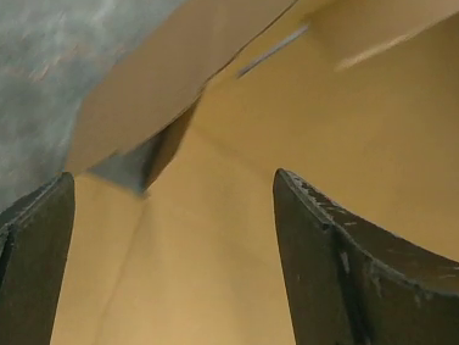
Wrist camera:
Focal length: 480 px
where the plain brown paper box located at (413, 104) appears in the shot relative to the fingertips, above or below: above
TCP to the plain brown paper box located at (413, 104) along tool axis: 9 centimeters
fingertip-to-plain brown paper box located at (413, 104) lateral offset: 13 centimeters to the right
